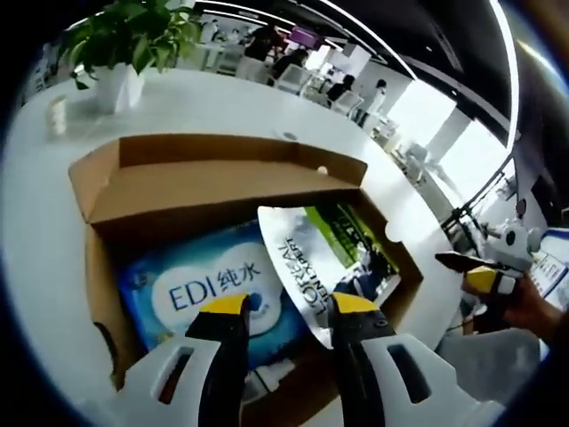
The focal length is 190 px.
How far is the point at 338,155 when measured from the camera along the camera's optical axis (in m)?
0.28

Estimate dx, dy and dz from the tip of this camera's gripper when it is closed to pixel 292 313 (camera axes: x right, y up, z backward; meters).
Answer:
(0.003, -0.029, -0.009)

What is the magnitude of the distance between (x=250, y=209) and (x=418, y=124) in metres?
5.75

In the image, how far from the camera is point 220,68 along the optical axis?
2.07 meters

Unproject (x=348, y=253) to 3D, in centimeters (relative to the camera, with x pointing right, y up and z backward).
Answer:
(5.6, -4.0, -17.6)

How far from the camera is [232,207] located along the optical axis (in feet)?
0.46

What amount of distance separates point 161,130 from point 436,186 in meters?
2.49

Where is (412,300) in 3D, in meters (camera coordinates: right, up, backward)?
(0.127, -0.092, -0.152)

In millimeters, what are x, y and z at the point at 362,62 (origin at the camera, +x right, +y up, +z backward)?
(2350, 4946, -4420)

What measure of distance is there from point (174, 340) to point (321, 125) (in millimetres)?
748

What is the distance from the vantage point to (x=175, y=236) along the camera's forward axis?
4.99 inches

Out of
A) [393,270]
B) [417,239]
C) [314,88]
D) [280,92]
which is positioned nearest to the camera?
[393,270]

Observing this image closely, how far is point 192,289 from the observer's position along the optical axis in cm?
11.8

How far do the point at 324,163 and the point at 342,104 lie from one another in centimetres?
317.9

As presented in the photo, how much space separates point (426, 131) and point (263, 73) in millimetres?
4384

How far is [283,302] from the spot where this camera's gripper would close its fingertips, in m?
0.02

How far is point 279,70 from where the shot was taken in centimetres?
207.9

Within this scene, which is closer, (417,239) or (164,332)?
(164,332)

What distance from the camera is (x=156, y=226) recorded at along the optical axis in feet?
0.35

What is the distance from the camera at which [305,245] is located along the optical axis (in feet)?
0.51

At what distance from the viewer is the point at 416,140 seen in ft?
13.33

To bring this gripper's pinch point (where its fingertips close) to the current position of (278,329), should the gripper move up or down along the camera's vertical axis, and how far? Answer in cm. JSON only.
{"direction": "down", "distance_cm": 3.9}

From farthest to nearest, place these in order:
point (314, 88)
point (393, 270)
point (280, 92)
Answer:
point (314, 88) > point (280, 92) > point (393, 270)

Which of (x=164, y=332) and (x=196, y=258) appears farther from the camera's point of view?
(x=196, y=258)

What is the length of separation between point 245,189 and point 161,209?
0.08 metres

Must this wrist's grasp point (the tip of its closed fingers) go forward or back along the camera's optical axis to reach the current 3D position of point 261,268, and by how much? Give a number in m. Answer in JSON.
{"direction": "forward", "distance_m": 0.022}

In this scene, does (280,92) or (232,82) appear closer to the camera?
(232,82)
